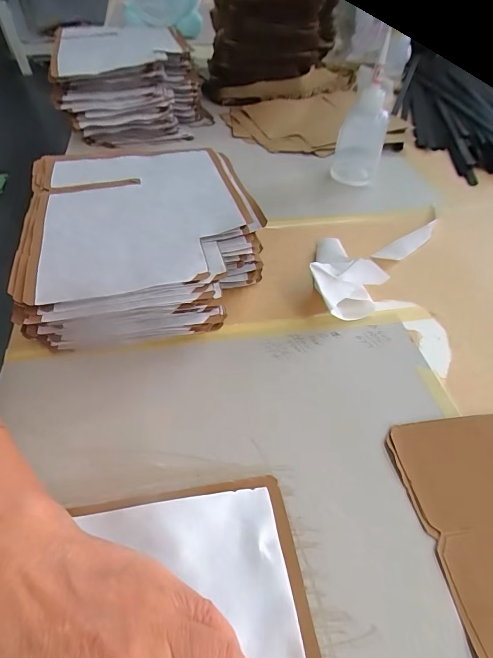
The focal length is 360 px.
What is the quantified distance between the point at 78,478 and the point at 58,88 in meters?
0.534

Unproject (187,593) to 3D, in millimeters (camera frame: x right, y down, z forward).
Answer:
(-31, 137, 186)

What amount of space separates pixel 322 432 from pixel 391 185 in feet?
1.251

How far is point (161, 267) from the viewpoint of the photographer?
29.9cm

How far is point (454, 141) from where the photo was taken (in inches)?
23.32

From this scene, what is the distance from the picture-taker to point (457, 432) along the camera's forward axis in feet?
0.907

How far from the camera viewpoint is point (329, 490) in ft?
0.835

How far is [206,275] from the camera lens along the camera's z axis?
30.0 centimetres

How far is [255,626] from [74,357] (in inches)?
9.49

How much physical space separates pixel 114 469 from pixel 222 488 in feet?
0.260

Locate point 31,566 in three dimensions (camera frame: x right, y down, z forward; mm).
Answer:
(-97, 107, 163)

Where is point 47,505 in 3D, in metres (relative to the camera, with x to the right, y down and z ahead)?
(-0.102, 0.090, 0.184)

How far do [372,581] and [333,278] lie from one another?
243mm

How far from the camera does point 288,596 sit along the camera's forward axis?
0.696 ft

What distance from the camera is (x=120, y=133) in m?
0.558

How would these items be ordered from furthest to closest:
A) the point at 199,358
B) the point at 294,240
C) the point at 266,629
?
1. the point at 294,240
2. the point at 199,358
3. the point at 266,629

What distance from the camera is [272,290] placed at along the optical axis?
0.391 metres

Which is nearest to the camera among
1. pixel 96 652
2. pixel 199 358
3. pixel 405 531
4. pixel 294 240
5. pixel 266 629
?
pixel 96 652

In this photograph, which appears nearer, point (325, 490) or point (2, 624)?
point (2, 624)

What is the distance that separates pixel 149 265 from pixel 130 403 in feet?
0.375

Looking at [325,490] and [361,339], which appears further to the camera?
[361,339]

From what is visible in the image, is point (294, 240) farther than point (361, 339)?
Yes

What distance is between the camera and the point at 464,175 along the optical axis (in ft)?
1.780
